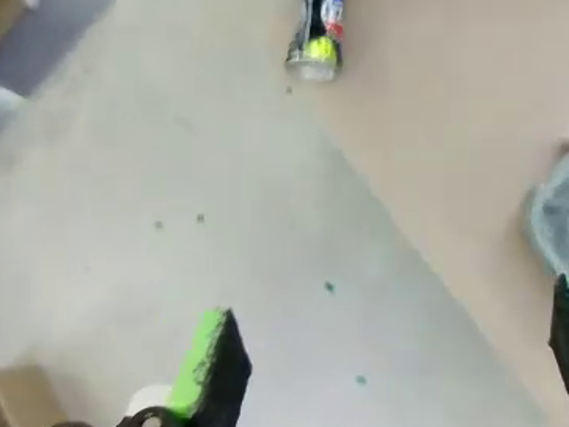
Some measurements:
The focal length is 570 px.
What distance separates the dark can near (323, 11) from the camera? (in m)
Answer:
Its depth is about 0.483 m.
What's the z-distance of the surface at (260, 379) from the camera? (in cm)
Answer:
I'd estimate 149.7 cm.
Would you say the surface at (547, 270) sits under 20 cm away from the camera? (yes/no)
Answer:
No.
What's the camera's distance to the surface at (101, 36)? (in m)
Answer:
Its depth is about 1.832 m.
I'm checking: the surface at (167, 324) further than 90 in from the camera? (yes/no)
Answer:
No.
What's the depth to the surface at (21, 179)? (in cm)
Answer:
It's 192.1 cm away.
